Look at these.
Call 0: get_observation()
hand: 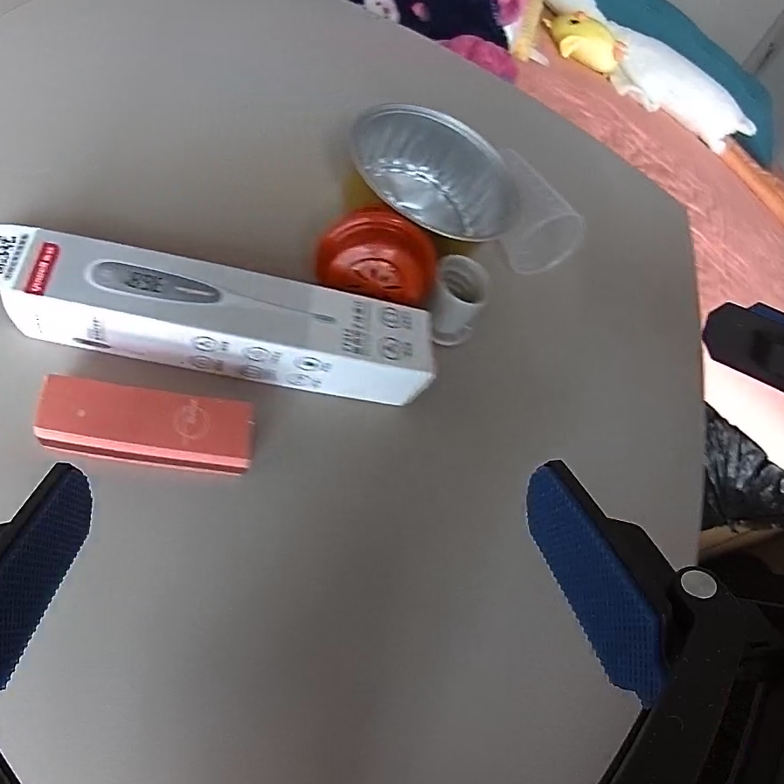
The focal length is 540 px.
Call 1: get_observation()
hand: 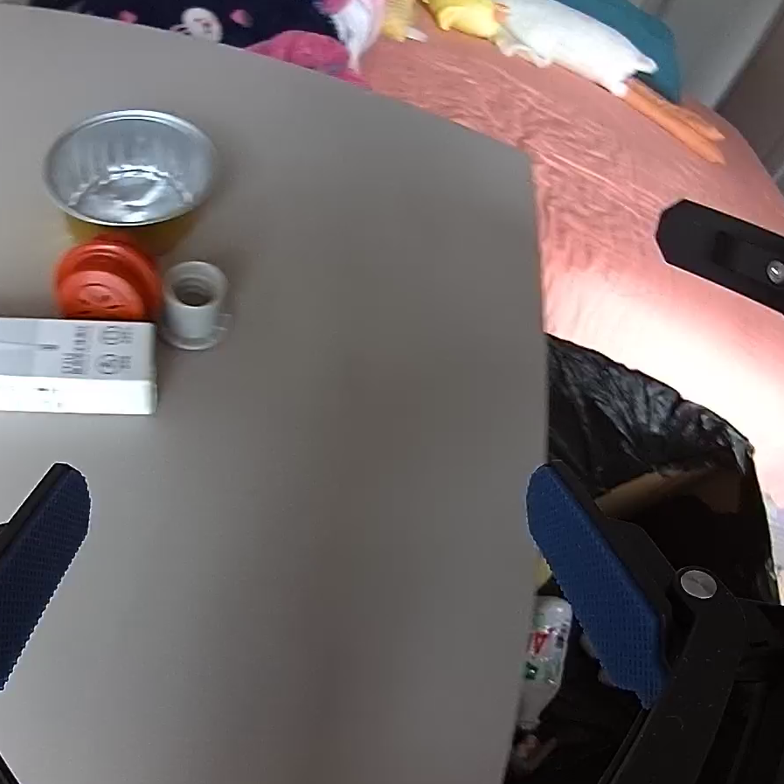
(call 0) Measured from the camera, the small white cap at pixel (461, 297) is 21.2 cm away.
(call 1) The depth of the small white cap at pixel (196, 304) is 22.3 cm.
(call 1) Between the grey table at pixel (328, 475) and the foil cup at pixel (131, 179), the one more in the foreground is the grey table.
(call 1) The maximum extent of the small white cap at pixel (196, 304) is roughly 3.7 cm.
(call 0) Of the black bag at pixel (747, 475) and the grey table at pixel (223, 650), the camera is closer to the grey table.
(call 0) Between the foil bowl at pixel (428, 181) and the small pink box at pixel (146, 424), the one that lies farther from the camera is the foil bowl.
